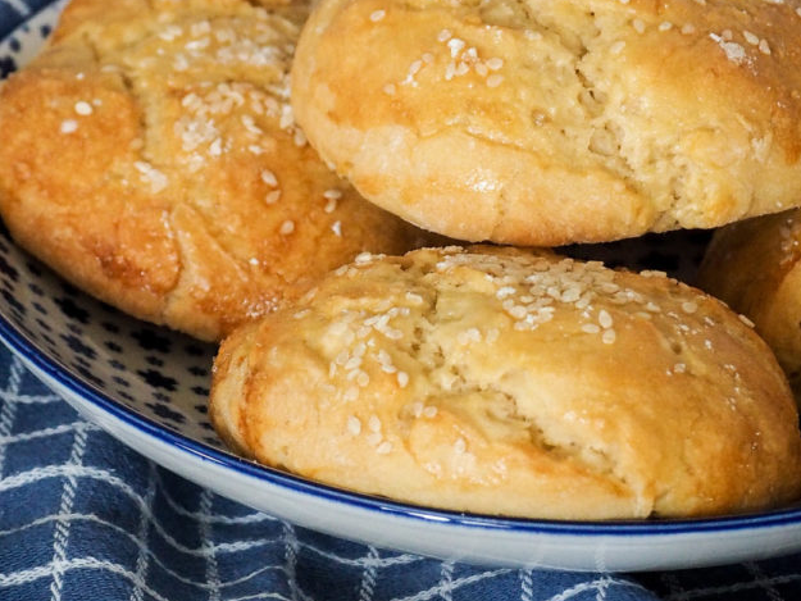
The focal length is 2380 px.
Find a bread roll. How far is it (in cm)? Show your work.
Pixel: (515, 390)
Edge pixels: (215, 362), (792, 413)
Apparent size = sqrt((792 - 215)^2 + (413 - 362)^2) = 579 px
Real size: about 10.1 cm
Depth = focal length * real size / apparent size = 2380 * 10.1 / 579 = 41.5 cm
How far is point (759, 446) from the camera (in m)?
0.414
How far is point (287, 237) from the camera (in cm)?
46.9
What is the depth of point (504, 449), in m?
0.403
